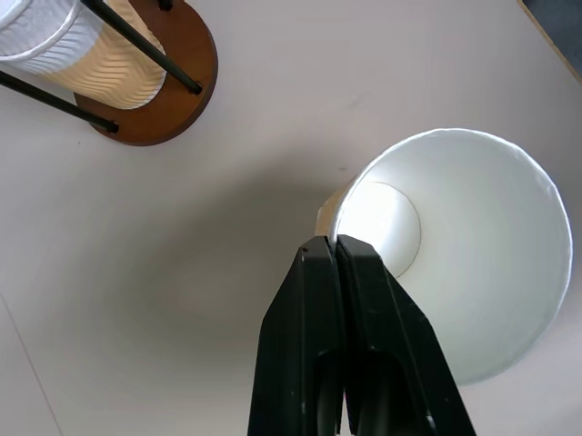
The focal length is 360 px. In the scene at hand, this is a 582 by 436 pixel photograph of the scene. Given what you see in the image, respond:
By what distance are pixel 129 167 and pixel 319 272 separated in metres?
0.225

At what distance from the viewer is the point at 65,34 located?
0.152m

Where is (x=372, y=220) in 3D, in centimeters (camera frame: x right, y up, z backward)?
(3.8, 0.0, -16.8)

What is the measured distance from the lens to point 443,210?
147 millimetres

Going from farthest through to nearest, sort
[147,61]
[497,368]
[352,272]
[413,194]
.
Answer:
[147,61], [413,194], [497,368], [352,272]

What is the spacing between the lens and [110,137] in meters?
0.249

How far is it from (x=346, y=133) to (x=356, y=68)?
43mm

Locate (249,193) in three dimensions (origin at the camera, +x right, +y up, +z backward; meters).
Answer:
(-0.028, 0.019, -0.239)

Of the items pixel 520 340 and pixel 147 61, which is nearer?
pixel 520 340

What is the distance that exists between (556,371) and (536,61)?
0.611 feet

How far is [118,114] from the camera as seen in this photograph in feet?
0.808

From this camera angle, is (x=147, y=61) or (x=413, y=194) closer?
(x=413, y=194)

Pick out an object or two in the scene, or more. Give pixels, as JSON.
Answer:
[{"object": "held cup", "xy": [481, 262]}]

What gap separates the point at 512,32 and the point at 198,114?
20.6 cm

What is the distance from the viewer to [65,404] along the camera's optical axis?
0.262m

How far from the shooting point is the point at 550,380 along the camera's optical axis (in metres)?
0.207

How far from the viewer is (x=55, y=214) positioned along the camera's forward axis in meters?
0.264

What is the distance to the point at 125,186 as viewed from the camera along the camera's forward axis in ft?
0.836
